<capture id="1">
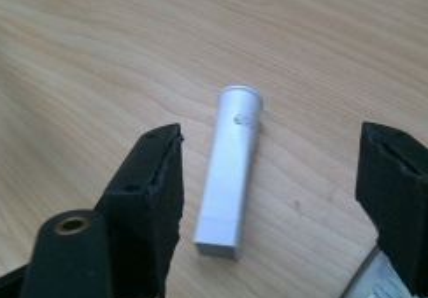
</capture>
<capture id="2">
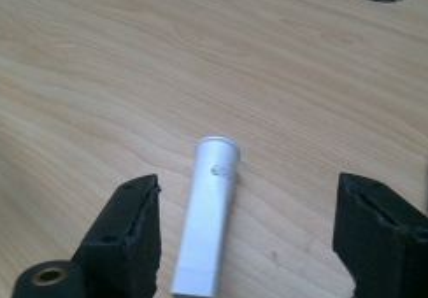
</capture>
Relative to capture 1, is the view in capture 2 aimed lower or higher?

Higher.

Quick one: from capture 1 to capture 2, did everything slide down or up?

Down.

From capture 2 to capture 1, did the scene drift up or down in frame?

Up.

